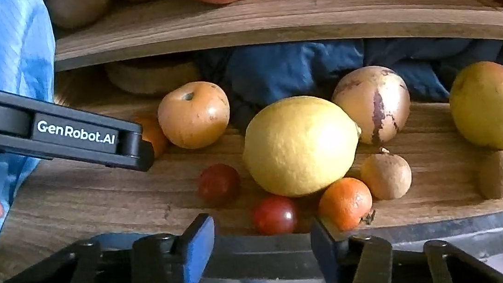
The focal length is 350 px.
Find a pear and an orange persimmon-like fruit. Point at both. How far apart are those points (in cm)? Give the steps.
Pear: pixel (496, 110), depth ≈ 16.0 cm
Orange persimmon-like fruit: pixel (194, 115), depth ≈ 21.4 cm
Offset in the image plane ≈ 17.3 cm
Depth offset = 21.4 − 16.0 = 5.4 cm
Distance = √(offset in the image plane² + depth offset²) = √(17.3² + 5.4²) = 18.1 cm
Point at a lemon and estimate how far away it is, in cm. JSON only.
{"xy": [300, 145], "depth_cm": 17.0}
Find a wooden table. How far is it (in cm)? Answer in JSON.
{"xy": [119, 200], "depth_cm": 22.9}
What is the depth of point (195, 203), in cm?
21.5
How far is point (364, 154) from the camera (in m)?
0.206
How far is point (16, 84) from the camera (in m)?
0.214
